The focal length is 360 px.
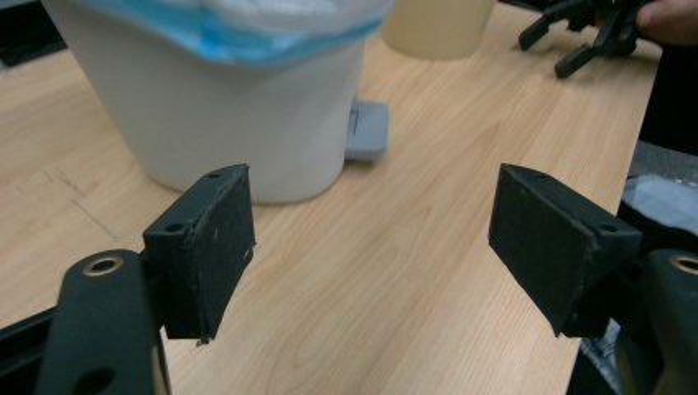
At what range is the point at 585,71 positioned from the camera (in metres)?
0.449

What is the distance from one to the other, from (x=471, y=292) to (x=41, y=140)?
0.392m

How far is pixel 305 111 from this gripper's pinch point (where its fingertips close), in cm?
12.6

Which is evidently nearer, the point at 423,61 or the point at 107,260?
the point at 107,260

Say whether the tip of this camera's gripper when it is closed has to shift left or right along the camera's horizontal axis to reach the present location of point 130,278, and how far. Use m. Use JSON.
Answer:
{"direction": "left", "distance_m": 0.050}

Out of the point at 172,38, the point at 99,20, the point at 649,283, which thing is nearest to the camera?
the point at 649,283

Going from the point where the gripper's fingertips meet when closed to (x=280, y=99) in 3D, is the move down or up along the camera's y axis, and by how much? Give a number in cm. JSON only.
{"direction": "up", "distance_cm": 5.8}

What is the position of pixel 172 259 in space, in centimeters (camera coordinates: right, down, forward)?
(-3.6, 1.3, 7.3)

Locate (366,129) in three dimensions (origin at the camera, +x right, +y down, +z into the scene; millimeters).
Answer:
(14, -58, 303)

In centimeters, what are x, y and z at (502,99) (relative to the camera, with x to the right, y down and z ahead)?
(17.1, -11.0, 39.7)

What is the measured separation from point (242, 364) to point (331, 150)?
0.496ft

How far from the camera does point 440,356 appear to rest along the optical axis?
0.211 meters

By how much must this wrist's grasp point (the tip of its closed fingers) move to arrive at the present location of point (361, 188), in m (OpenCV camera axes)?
(0.000, -0.010, 0.188)

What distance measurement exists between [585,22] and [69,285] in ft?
1.878

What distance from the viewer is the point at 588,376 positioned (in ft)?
0.891

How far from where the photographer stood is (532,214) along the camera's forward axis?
0.089 metres

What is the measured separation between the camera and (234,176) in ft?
0.320

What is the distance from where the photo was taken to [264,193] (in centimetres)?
26.7

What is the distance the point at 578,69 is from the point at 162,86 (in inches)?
17.39

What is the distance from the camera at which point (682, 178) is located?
4.053 feet

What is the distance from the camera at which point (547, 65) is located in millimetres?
456

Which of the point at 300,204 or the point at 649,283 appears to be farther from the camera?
the point at 300,204

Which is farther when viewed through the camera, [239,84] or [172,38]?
[239,84]

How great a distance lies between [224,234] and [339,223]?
7.38 inches

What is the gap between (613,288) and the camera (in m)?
0.073

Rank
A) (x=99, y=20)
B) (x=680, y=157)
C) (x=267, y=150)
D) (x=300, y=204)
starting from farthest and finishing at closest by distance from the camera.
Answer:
(x=680, y=157) > (x=300, y=204) > (x=267, y=150) > (x=99, y=20)

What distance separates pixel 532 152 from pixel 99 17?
1.127 ft
